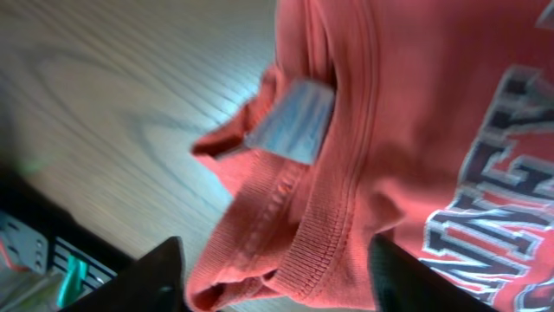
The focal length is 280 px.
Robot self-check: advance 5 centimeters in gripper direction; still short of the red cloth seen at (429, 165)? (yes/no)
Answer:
no
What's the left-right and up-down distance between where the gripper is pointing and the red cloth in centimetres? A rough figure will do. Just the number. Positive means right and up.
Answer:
[+6, +2]
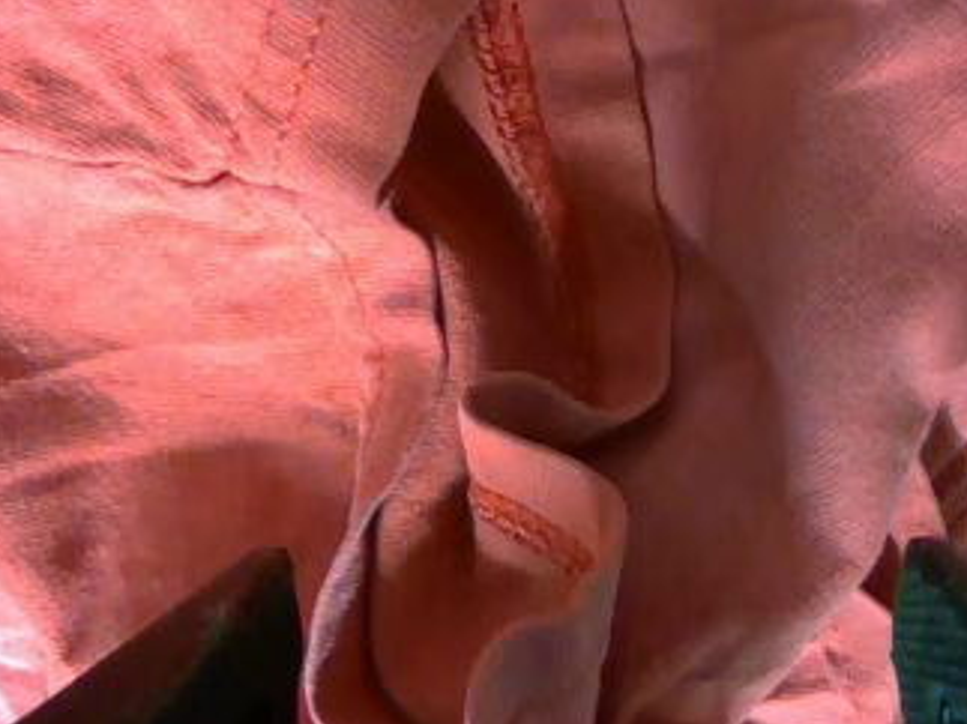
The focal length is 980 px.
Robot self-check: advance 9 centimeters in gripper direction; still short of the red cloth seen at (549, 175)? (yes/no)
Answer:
no
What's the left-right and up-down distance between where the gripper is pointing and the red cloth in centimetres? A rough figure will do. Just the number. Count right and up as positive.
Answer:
[-1, +3]
